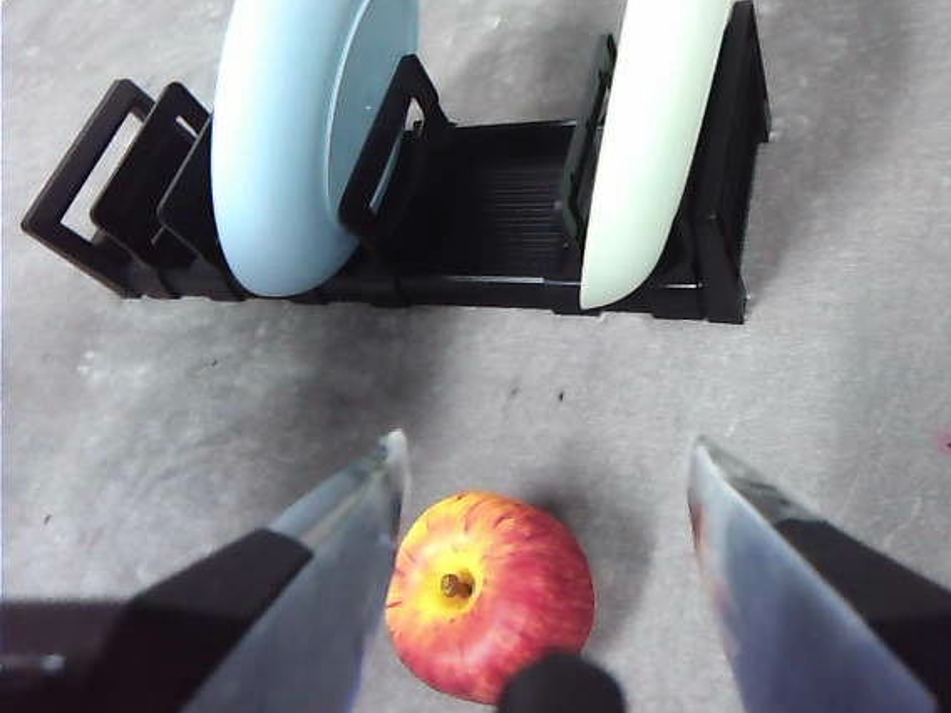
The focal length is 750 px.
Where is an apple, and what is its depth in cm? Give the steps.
Pixel: (489, 595)
Edge pixels: (394, 647), (573, 535)
Size in pixels = sqrt((573 - 394)^2 + (647 - 535)^2) = 211 px
Physical size ≈ 7.1 cm
Depth = focal length * physical size / size in pixels = 750 * 7.1 / 211 = 25.2 cm
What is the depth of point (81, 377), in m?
0.468
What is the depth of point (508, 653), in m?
0.241
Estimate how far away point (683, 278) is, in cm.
32.9
